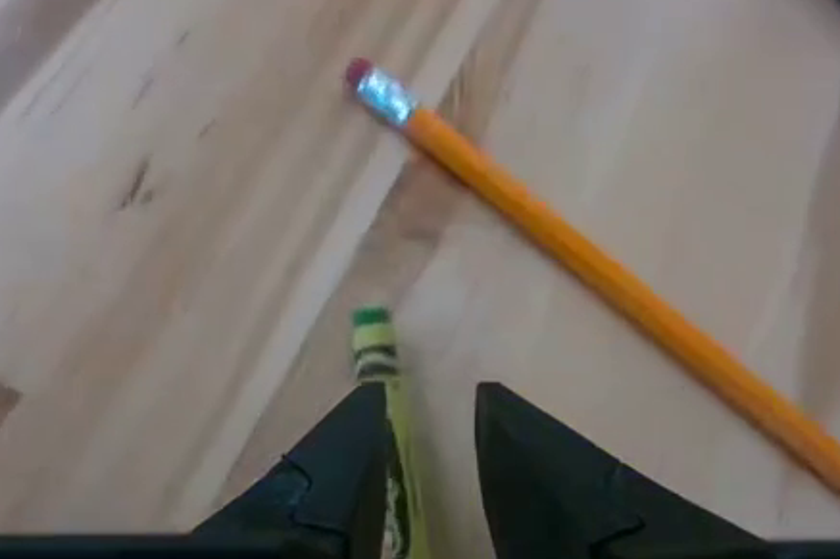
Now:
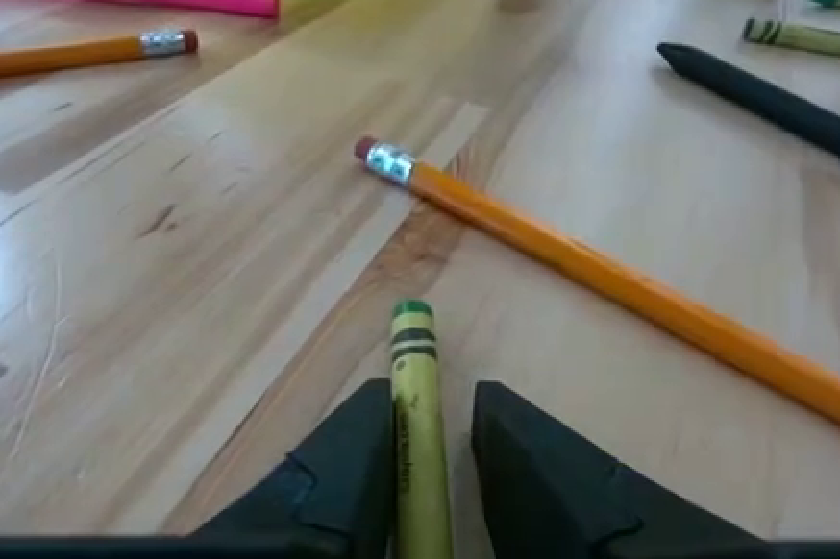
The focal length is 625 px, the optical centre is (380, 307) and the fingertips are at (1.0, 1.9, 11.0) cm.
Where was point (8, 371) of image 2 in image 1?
[22, 395]
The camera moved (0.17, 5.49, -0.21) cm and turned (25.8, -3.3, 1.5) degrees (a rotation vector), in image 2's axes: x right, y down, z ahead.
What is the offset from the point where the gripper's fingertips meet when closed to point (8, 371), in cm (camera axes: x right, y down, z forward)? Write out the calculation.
Same point in image 1: (22, 395)
Lens distortion: small
Corrected for the turn = (22, 395) rotated by (-25.8, 3.3, -1.5) degrees = (13, 728)
Shift in y = 728 - 371 = 357 px
Pixels from centre = 728 - 307 = 421 px
Depth = (focal length * move down - pixels from centre * move ahead) / shift = (625 * 5.49 - 421 * (-0.21)) / 357 = (3431.25 - (-88.41)) / 357 = 3519.66 / 357 = 9.9 cm
Right of the camera = (x - centre x) * depth / focal length = (8 - 380) * 9.9 / 625 = -5.9 cm
Down from the camera = (y - centre y) * depth / focal length = (371 - 307) * 9.9 / 625 = 1.0 cm
Offset = (right, down, depth) - fingertips = (-5.9, 1.0, 9.9) - (1.0, 1.9, 11.0) = (-6.9, -0.9, -1.1) cm
Between the fingers? no
